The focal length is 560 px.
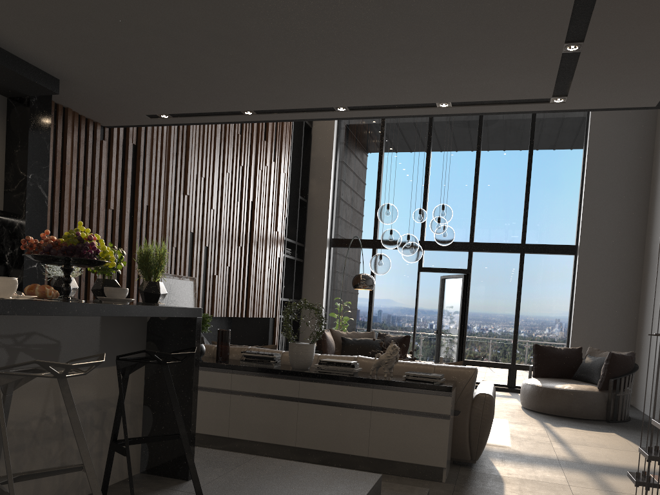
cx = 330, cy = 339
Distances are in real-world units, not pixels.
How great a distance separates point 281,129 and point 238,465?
6617 millimetres

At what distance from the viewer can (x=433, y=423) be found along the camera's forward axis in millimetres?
4053

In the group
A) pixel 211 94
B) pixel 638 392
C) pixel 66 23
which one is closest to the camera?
pixel 66 23

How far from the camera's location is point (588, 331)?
9.15 metres

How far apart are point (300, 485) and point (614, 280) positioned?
7823 millimetres

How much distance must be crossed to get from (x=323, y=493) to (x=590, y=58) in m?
2.75

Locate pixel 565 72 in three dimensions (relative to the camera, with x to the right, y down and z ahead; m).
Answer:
(1.37, -1.55, 3.28)

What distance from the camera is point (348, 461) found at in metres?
4.27

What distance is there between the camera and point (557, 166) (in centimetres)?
945

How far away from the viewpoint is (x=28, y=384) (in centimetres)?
227

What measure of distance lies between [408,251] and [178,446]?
149 inches

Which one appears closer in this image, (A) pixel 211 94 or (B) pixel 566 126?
(A) pixel 211 94

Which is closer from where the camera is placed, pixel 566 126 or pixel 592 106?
pixel 592 106

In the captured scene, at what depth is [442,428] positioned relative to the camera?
4035 millimetres

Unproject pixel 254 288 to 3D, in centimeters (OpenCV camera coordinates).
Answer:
(-108, -73, 814)

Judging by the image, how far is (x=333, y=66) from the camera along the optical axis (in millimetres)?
3395

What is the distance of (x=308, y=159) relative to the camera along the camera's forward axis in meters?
10.4

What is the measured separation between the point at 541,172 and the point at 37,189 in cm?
805

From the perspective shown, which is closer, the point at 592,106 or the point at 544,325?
the point at 592,106

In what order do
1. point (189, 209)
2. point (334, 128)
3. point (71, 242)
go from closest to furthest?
point (71, 242)
point (189, 209)
point (334, 128)

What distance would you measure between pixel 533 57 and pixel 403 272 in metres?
7.15

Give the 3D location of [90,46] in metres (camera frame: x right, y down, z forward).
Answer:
(-1.42, -1.73, 3.34)

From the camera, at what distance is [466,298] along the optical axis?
32.6 feet
